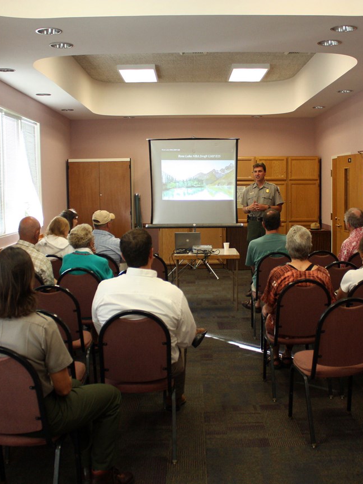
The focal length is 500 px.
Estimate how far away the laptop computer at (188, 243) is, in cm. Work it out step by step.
Endpoints: (174, 242), (200, 242)
Actual size ≈ 34.2 cm
Apparent size = 200 - 174 = 26 px
Depth = focal length × actual size / apparent size = 500 × 34.2 / 26 = 657.7 cm
